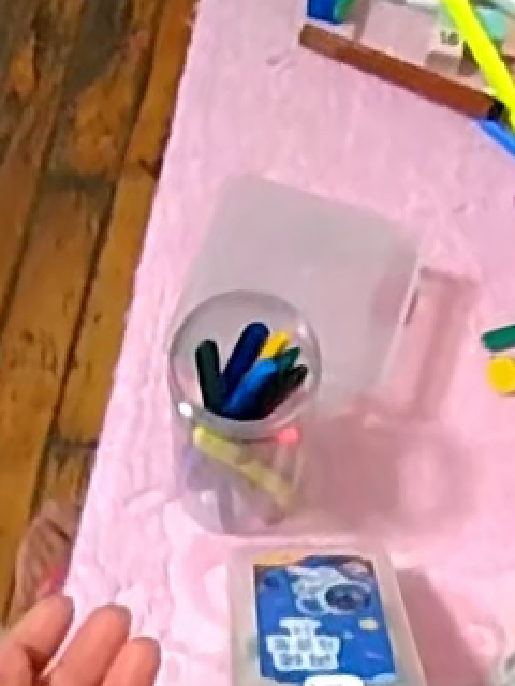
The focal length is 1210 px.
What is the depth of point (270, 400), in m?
0.519
